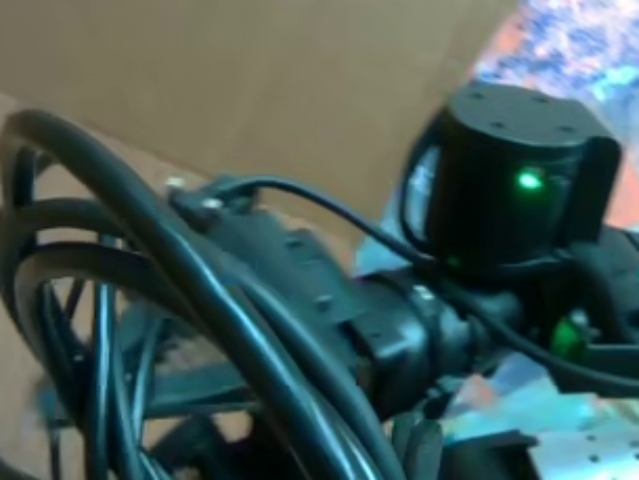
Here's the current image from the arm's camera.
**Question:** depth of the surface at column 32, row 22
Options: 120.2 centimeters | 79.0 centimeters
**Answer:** 79.0 centimeters

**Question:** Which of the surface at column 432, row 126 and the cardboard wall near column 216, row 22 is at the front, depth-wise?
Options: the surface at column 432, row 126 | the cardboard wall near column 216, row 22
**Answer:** the surface at column 432, row 126

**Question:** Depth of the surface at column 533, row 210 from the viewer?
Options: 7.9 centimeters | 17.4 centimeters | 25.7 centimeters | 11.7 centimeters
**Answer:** 25.7 centimeters

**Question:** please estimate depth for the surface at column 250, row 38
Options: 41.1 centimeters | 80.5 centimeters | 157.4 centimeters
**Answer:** 80.5 centimeters

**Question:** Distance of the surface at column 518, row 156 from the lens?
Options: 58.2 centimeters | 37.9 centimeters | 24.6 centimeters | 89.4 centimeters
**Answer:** 24.6 centimeters

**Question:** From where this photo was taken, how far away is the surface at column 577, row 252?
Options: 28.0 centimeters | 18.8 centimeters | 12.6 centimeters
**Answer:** 28.0 centimeters

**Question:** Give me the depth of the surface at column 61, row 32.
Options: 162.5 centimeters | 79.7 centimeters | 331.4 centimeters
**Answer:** 79.7 centimeters

